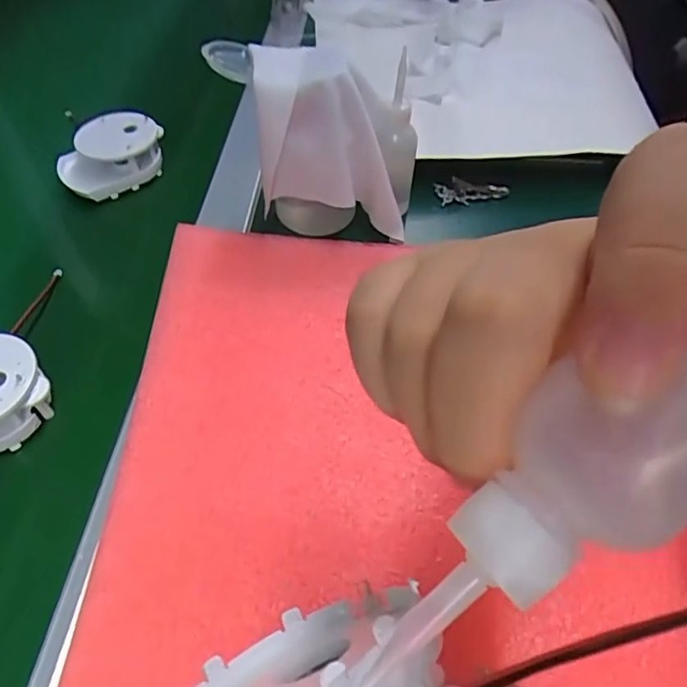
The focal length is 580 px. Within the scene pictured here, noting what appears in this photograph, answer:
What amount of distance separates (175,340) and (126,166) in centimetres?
20.1

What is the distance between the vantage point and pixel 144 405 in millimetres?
314

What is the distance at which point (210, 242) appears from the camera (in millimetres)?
388

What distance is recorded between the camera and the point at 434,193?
1.470ft

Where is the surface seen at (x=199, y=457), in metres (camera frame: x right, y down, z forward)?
(-0.074, 0.059, 0.300)

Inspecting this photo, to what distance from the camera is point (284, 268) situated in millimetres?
380

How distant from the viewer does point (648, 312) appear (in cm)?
8.4

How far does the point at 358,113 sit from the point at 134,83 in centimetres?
53.7

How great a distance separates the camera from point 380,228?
16.03 inches

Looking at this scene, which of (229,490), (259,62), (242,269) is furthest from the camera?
(242,269)

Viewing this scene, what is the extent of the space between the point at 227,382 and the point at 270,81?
17.7 cm

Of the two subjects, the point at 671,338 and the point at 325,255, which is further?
the point at 325,255

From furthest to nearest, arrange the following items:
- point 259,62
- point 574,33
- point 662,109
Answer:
point 662,109
point 574,33
point 259,62

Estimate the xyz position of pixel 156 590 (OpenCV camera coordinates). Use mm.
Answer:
(-83, 110, 257)

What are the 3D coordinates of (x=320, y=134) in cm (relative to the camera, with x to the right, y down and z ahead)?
(-1.4, -12.9, 35.7)

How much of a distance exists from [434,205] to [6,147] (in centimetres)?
73.6

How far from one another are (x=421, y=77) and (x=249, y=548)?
1.339ft

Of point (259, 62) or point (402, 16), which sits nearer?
point (259, 62)

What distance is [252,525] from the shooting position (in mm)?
280

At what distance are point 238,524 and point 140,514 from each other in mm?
47

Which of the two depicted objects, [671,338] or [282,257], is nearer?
[671,338]

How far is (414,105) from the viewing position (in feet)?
1.64

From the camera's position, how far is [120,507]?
0.912 feet
